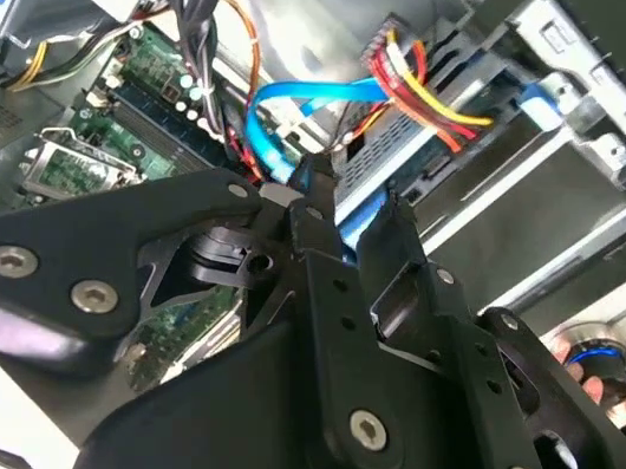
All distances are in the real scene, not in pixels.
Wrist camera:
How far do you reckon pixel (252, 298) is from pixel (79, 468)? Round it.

2 inches

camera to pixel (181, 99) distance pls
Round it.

13 inches

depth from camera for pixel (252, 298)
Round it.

4 inches

